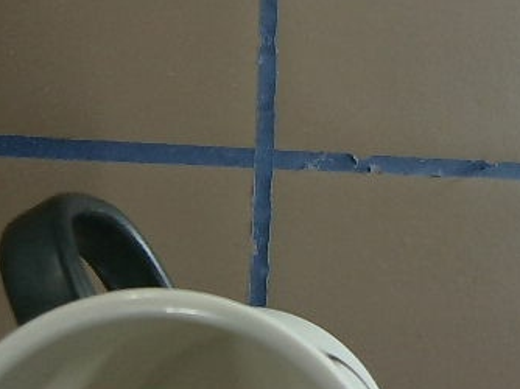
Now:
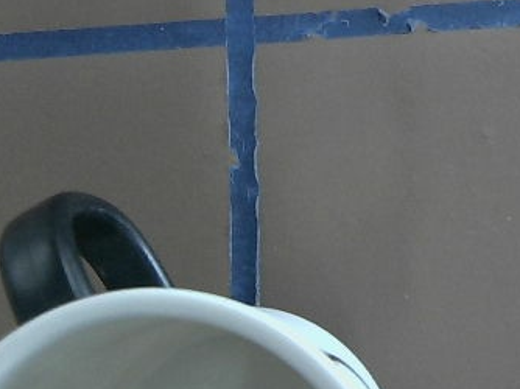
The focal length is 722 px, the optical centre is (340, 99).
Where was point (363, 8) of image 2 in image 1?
[343, 153]
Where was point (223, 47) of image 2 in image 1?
[252, 169]
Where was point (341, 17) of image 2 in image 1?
[329, 157]
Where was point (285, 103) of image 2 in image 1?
[289, 211]
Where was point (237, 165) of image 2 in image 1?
[256, 252]
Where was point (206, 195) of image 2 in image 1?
[233, 270]
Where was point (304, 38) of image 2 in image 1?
[305, 168]
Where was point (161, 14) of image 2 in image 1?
[210, 140]
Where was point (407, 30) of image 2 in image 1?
[367, 171]
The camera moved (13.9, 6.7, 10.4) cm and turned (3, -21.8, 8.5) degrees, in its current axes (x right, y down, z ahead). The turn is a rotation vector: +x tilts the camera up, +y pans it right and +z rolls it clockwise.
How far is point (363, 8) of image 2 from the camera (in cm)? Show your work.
Same point in image 1: (343, 153)
Lens distortion: small
With the camera's turn undone = (343, 153) rotated by (-3, 21.8, -8.5) degrees = (644, 175)
Shift in x = 644 − 363 = 281 px
Pixels from centre = 644 − 340 = 304 px
Depth = (focal length × move right − pixels from centre × move ahead) / shift = (722 × 13.9 − 304 × 10.4) / 281 = (10035.8 − 3161.6) / 281 = 6874.2 / 281 = 24.5 cm
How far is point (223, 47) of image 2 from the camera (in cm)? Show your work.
Same point in image 1: (252, 169)
Lens distortion: small
With the camera's turn undone = (252, 169) rotated by (-3, 21.8, -8.5) degrees = (546, 202)
Shift in x = 546 − 223 = 323 px
Pixels from centre = 546 − 340 = 206 px
Depth = (focal length × move right − pixels from centre × move ahead) / shift = (722 × 13.9 − 206 × 10.4) / 323 = (10035.8 − 2142.4) / 323 = 7893.4 / 323 = 24.4 cm
